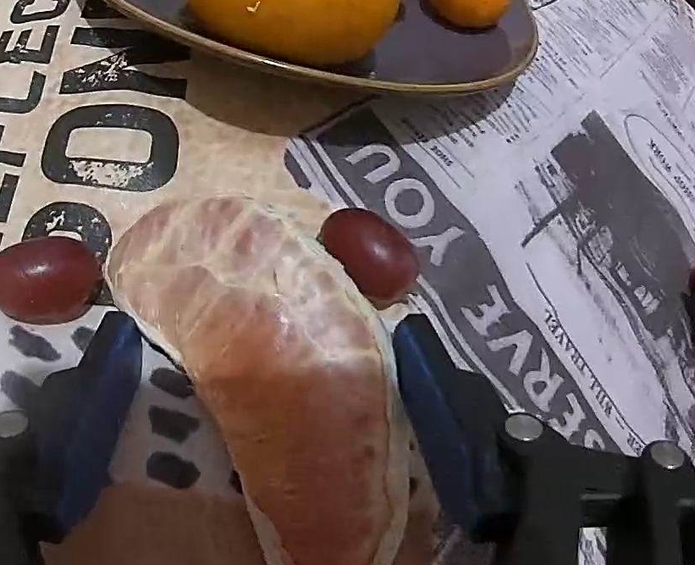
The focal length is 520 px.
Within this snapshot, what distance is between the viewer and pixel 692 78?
0.834 ft

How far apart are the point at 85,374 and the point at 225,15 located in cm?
9.0

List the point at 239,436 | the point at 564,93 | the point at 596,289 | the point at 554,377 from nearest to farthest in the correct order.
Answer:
the point at 239,436
the point at 554,377
the point at 596,289
the point at 564,93

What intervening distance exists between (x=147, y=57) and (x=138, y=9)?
2.6 centimetres

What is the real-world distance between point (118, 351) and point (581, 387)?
133 millimetres

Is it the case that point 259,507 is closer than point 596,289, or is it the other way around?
point 259,507

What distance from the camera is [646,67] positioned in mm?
236

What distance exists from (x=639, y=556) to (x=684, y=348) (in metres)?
0.15

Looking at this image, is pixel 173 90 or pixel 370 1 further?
pixel 173 90

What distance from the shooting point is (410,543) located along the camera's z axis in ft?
0.37

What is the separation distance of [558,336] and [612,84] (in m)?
0.14

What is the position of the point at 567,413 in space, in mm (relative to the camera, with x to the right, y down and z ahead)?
(67, 41, 145)

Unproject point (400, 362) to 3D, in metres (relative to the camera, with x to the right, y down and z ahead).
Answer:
(0.011, 0.017, 0.108)

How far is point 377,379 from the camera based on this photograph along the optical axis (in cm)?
10.6

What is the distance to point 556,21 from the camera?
0.736 ft

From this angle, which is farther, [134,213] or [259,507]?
[134,213]

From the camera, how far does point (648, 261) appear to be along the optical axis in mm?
185

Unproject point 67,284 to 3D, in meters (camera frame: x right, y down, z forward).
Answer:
(-0.065, 0.002, 0.109)

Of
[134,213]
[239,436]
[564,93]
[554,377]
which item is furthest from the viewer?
[564,93]

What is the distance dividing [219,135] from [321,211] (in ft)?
0.12

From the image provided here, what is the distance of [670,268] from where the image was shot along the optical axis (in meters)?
0.19

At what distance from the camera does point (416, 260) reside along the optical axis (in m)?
0.14

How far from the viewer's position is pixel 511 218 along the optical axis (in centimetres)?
16.5
